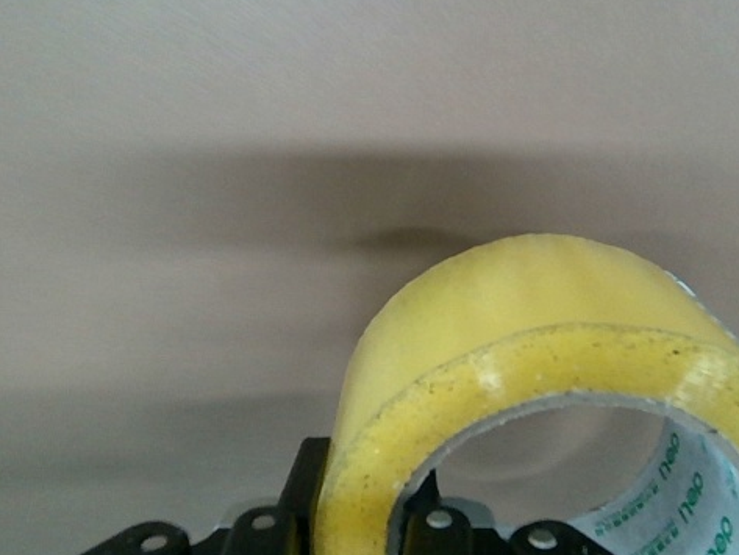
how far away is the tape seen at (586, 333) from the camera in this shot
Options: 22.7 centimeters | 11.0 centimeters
11.0 centimeters
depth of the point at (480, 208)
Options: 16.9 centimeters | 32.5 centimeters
16.9 centimeters
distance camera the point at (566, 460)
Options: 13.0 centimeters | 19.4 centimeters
19.4 centimeters
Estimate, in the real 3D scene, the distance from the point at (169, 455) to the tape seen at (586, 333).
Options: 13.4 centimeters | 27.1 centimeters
13.4 centimeters
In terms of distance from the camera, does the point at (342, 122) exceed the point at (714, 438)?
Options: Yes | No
Yes
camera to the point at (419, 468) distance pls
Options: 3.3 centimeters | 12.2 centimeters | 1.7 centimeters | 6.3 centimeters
12.2 centimeters
